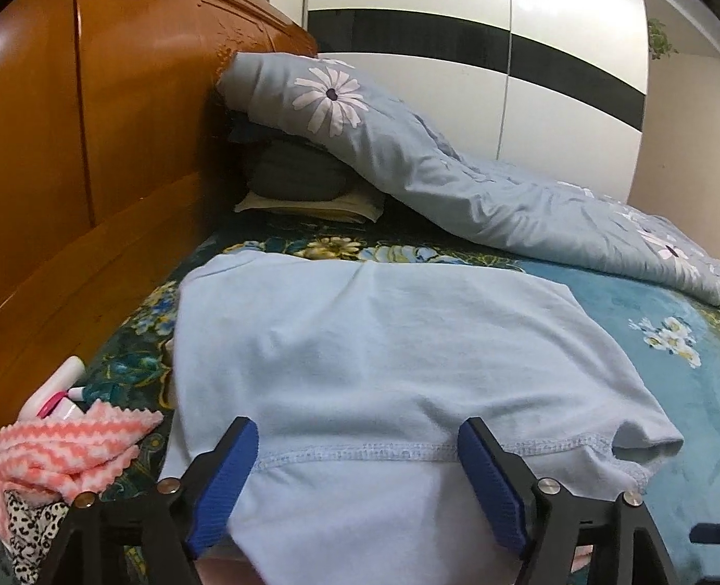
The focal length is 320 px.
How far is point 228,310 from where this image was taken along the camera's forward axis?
14.2cm

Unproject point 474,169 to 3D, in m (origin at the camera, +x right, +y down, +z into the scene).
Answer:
(0.315, -0.348, 0.804)

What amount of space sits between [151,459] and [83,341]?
0.587 ft

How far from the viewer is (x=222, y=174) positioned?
520mm

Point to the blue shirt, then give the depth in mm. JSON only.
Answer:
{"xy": [376, 343], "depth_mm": 143}

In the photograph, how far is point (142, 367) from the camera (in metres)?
0.253

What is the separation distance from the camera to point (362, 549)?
7.3cm

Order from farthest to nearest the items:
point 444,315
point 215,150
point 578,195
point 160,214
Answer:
1. point 578,195
2. point 215,150
3. point 160,214
4. point 444,315

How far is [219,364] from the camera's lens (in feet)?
0.401

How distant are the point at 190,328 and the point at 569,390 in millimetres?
180

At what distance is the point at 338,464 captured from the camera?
0.098 meters

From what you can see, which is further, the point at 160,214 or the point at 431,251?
the point at 431,251

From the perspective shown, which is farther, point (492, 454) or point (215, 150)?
point (215, 150)

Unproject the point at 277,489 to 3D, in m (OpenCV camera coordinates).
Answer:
(-0.027, 0.065, 0.089)

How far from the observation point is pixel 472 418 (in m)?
0.100

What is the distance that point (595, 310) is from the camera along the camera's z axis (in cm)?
40.2

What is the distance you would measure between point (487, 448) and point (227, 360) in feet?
0.345

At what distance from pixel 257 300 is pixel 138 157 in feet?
1.061
